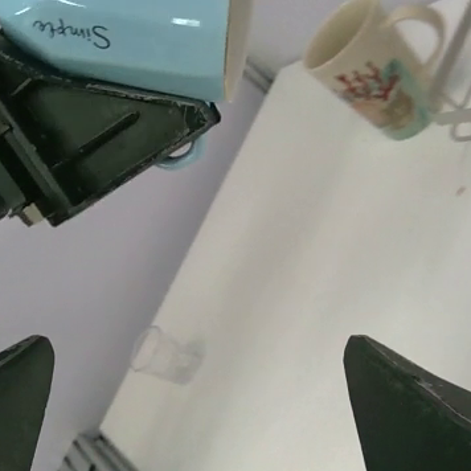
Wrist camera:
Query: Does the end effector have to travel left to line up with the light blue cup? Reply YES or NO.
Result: YES.
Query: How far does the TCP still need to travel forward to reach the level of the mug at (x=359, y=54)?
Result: Around 40.6 centimetres forward.
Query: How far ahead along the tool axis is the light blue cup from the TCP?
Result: Still 13.1 centimetres.
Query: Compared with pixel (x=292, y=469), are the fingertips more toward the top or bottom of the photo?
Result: The fingertips are closer to the top edge than pixel (x=292, y=469).
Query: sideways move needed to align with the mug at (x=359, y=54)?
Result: Roughly 15.0 centimetres to the right.
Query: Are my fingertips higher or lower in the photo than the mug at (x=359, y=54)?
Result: The fingertips are lower in the photo.
